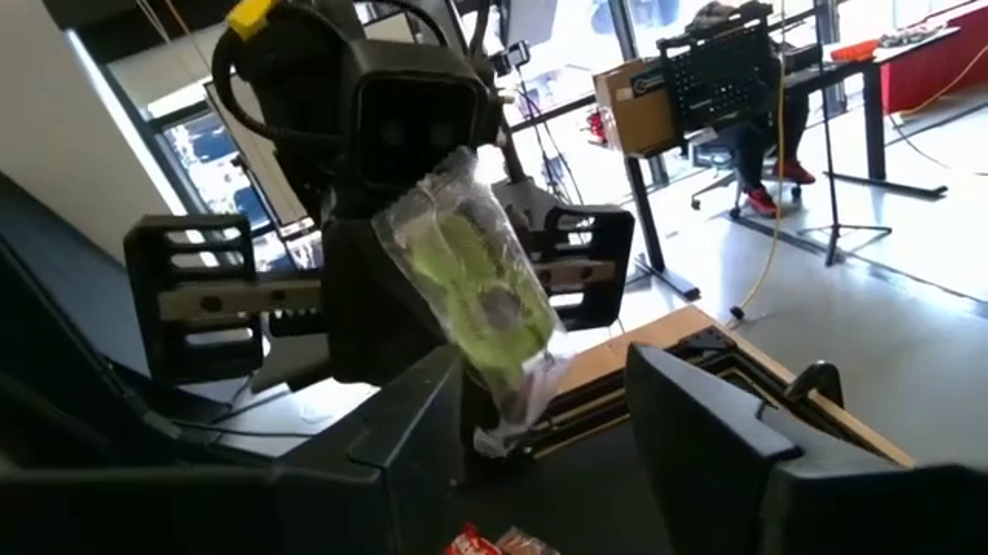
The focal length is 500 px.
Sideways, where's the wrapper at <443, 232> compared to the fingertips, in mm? 26 millimetres left
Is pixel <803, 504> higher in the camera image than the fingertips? no
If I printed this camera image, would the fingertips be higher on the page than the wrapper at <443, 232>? no
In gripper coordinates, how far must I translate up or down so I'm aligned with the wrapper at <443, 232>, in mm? 22 millimetres up
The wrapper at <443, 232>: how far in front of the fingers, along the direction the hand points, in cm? 2.8 centimetres
